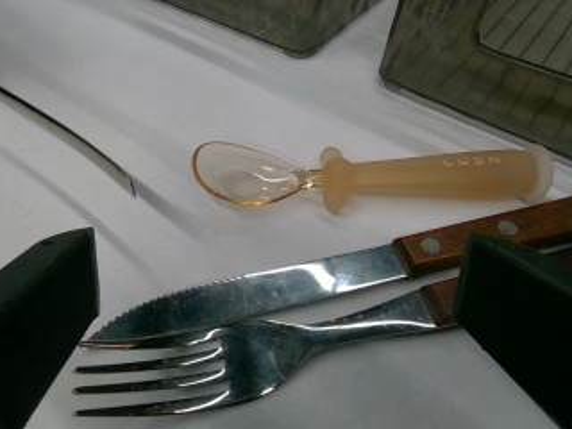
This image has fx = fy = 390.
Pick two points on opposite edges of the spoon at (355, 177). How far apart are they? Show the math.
Actual size ≈ 13.0 cm
Opposite edges: (195, 176), (551, 180)
Size in pixels = √((551 − 195)² + (180 − 176)²) = 356 px
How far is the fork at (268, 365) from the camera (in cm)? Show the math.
Actual size ≈ 2.0 cm
Opposite edges: (261, 320), (273, 391)
Size in pixels = √((273 − 261)² + (391 − 320)²) = 72 px
Depth = focal length × actual size / size in pixels = 390 × 2.0 / 72 = 10.8 cm
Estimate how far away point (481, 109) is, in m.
0.164
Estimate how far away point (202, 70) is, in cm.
20.7
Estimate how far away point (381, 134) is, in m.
0.171
